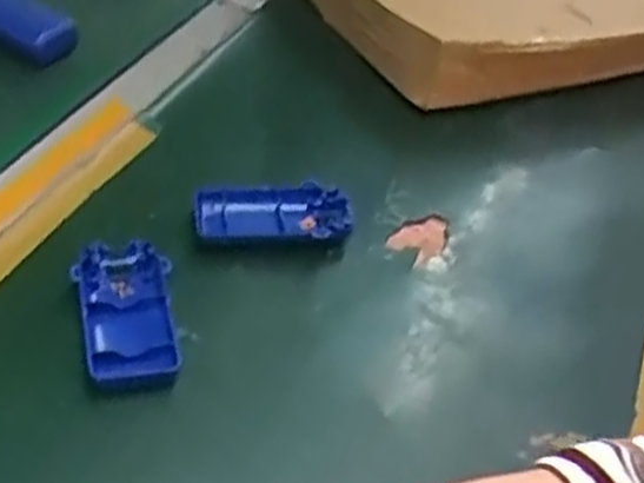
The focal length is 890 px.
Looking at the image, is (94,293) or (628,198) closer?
(94,293)

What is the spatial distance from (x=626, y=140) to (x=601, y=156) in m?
0.030

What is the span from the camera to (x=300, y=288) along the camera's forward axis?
1.740 feet

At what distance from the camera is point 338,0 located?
75.3 centimetres

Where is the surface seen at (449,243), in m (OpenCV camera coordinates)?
(0.080, 0.001, 0.565)

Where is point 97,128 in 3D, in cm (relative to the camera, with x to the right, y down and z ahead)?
(-14.8, -7.4, 58.7)

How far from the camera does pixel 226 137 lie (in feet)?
2.070

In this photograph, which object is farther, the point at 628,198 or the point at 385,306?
the point at 628,198

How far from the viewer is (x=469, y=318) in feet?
1.670

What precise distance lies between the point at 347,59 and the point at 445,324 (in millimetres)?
345

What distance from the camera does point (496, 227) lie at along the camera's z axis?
59.1cm

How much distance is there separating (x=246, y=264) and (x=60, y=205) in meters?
0.118

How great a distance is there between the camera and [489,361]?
0.507 meters

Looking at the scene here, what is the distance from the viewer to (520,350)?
51.4 cm

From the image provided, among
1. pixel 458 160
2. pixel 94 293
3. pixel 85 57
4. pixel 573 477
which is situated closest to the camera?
pixel 573 477

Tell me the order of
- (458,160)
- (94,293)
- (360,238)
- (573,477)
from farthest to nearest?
1. (458,160)
2. (360,238)
3. (94,293)
4. (573,477)

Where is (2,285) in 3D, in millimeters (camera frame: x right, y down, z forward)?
(-177, 25, 494)

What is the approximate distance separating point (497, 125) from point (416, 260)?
0.628 feet

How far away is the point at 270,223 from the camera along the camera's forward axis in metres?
0.566

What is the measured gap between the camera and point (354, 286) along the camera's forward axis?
1.753 ft

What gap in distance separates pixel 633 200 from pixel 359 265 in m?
0.308

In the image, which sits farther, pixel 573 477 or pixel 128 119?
pixel 128 119

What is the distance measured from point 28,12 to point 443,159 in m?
0.350
